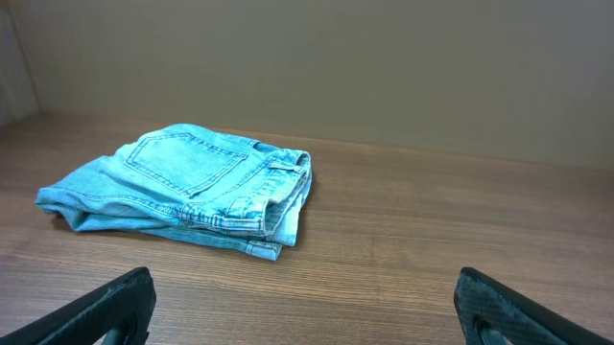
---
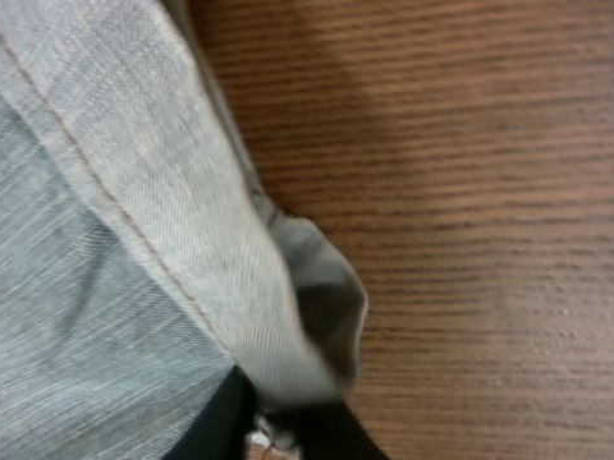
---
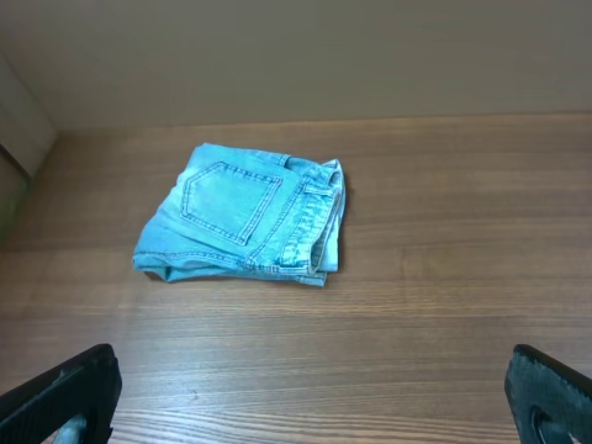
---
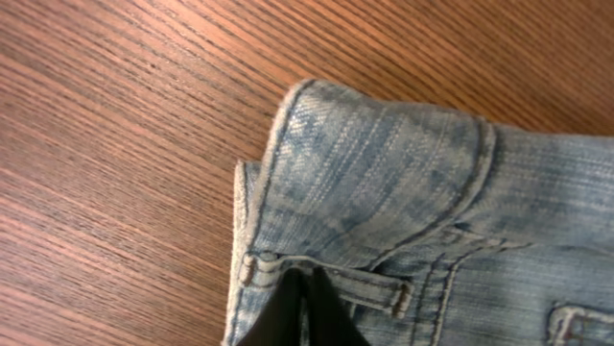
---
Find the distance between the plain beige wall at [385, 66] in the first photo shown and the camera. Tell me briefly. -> Roughly 552 mm from the viewpoint.
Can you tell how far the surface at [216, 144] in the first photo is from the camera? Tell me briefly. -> Approximately 472 mm.
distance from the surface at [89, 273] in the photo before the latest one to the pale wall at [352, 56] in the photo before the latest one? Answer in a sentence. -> They're about 519 mm apart.
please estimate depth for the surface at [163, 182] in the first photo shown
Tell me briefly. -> 361 mm, roughly.
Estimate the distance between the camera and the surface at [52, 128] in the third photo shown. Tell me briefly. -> Maybe 790 mm.
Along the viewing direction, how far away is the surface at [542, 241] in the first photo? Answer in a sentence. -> I'd estimate 406 mm.
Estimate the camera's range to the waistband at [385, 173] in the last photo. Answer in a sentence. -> That's 93 mm.
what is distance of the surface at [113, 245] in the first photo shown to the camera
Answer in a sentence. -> I'd say 329 mm.
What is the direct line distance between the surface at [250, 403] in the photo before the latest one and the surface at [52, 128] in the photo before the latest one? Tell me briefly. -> Estimated: 656 mm.
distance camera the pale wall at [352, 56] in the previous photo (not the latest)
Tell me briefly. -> Roughly 631 mm.
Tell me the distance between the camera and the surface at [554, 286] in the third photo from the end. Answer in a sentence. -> I'd say 92 mm.
